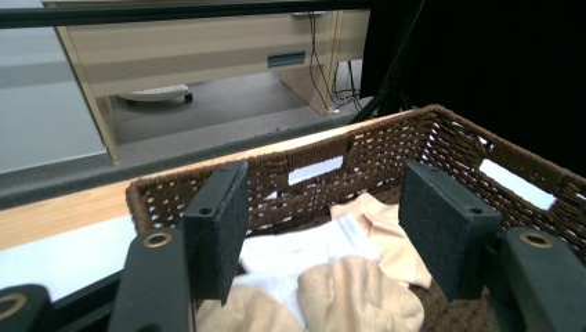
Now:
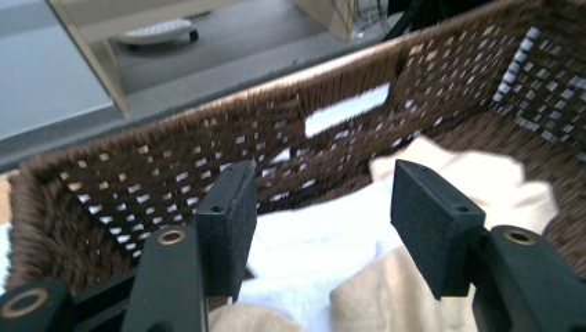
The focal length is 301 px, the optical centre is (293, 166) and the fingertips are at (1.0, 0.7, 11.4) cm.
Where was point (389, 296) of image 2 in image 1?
[334, 282]
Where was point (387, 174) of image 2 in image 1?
[341, 216]
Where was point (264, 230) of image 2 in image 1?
[255, 246]
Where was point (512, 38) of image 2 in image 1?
[422, 133]
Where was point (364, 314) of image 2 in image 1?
[317, 288]
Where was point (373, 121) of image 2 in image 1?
[332, 178]
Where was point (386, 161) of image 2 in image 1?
[342, 207]
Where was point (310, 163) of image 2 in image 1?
[289, 203]
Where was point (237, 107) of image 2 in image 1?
[250, 162]
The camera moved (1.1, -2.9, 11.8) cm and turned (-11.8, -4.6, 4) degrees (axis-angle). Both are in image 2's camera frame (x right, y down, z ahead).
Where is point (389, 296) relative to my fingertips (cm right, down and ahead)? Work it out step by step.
Same point in image 1: (334, 282)
Lens distortion: small
Corrected for the turn = (334, 282) rotated by (11.8, 4.6, -4) degrees = (362, 213)
Disparity in y = 213 − 296 = -83 px
Pixels from centre = 213 − 166 = 47 px
Depth = (focal length × move down − pixels from centre × move ahead) ÷ disparity = (301 × (-2.9) − 47 × 11.8) ÷ (-83) = (-872.9 − 554.6) ÷ (-83) = -1427.5 ÷ (-83) = 17.2 cm
Right of the camera = (x − centre x) × depth ÷ focal length = (389 − 293) × 17.2 ÷ 301 = 5.5 cm
Down from the camera = (y − centre y) × depth ÷ focal length = (296 − 166) × 17.2 ÷ 301 = 7.4 cm
Offset = (right, down, depth) − fingertips = (5.5, 7.4, 17.2) − (1.0, 0.7, 11.4) = (4.5, 6.7, 5.8) cm
Would the fingertips close on that exact spot? no
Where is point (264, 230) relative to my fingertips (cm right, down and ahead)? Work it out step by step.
Same point in image 1: (255, 246)
Lens distortion: small
Corrected for the turn = (255, 246) rotated by (11.8, 4.6, -4) degrees = (284, 183)
Disparity in y = 183 − 230 = -47 px
Pixels from centre = 183 − 166 = 17 px
Depth = (focal length × move down − pixels from centre × move ahead) ÷ disparity = (301 × (-2.9) − 17 × 11.8) ÷ (-47) = (-872.9 − 200.6) ÷ (-47) = -1073.5 ÷ (-47) = 22.8 cm
Right of the camera = (x − centre x) × depth ÷ focal length = (264 − 293) × 22.8 ÷ 301 = -2.2 cm
Down from the camera = (y − centre y) × depth ÷ focal length = (230 − 166) × 22.8 ÷ 301 = 4.8 cm
Offset = (right, down, depth) − fingertips = (-2.2, 4.8, 22.8) − (1.0, 0.7, 11.4) = (-3.2, 4.1, 11.4) cm
Would the fingertips close on that exact spot? no
